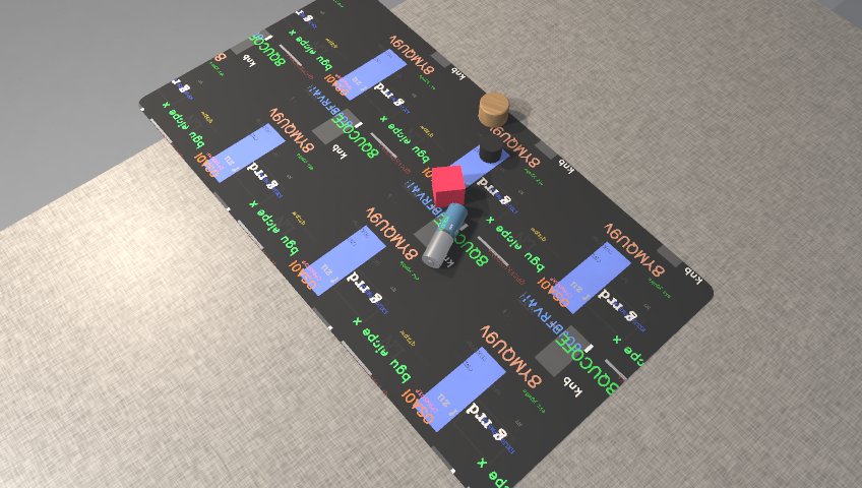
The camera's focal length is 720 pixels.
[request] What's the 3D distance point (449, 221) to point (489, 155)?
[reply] 99 mm
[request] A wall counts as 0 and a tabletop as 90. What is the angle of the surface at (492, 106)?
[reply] 90 degrees
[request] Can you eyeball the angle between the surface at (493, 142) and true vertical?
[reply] 90 degrees
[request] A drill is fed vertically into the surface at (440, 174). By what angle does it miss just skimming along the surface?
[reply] 90 degrees
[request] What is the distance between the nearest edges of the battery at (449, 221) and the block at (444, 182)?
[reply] 6 mm
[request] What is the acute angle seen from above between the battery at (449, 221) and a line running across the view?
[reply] 65 degrees
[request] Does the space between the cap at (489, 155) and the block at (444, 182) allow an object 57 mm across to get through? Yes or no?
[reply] No
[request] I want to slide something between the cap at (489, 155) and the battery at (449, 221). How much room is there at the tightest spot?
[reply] 75 mm
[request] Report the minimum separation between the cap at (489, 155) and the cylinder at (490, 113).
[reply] 24 mm
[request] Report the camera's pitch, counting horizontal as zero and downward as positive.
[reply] 61 degrees
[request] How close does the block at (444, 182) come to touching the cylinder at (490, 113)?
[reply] 82 mm
